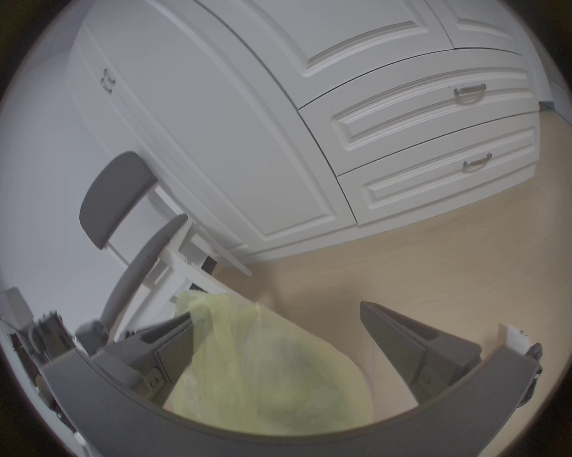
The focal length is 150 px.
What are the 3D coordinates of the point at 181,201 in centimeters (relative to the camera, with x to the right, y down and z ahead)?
(-43.3, -11.2, 56.2)

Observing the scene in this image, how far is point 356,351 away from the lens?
293mm

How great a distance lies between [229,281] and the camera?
0.823m

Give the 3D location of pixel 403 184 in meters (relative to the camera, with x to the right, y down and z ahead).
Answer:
(0.305, -0.113, 0.332)

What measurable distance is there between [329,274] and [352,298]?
4.82 inches

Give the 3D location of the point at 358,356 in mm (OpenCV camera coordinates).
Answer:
(173, 305, 282)

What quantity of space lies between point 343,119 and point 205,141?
14.06 inches

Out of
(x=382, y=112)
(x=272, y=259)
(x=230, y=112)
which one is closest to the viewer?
(x=382, y=112)

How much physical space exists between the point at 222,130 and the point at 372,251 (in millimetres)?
561

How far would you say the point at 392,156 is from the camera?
29.4 cm

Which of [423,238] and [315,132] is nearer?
[315,132]

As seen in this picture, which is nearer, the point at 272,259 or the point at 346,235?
the point at 346,235

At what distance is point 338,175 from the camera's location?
0.369m

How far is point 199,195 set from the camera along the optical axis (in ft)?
1.698

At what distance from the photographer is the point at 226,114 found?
0.306 m

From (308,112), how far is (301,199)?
0.234 m

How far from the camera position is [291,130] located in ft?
1.029

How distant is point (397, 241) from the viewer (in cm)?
42.2

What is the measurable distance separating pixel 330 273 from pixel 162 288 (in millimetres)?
473

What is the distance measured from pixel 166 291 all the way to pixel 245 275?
549mm

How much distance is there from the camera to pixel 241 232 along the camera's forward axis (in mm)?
623

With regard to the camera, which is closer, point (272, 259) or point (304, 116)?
point (304, 116)

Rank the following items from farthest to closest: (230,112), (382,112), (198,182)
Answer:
(198,182)
(230,112)
(382,112)
